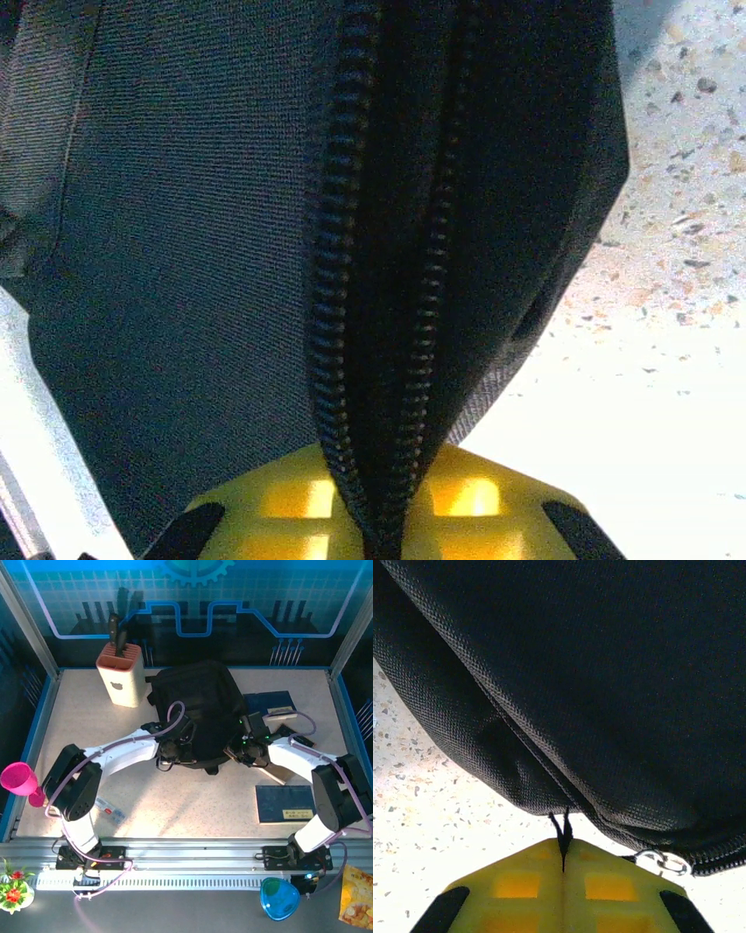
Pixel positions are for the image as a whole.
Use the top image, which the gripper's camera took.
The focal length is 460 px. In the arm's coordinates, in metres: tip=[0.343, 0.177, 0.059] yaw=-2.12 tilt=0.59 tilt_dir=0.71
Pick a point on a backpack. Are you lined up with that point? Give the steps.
Backpack: at (174, 234)
Going straight down, the gripper lands at: (471, 363)
Offset right in the image ~ -0.120 m
Offset up in the image ~ 0.030 m
Image right, in the arm's axes = (cos(yaw), sin(yaw)) = (cos(-2.12), sin(-2.12)) = (-0.522, -0.853)
Image up, in the arm's axes = (-sin(yaw), cos(yaw)) = (0.853, -0.522)
Move = offset right * image right + offset up * image up = -0.120 * (-0.522, -0.853) + 0.030 * (0.853, -0.522) = (0.088, 0.087) m
Target = tip + move = (0.343, 0.177) + (0.088, 0.087) = (0.431, 0.264) m
Distance to move = sqrt(0.088**2 + 0.087**2) = 0.124 m
Lined up (within 0.02 m)? 0.124 >= 0.02, so no
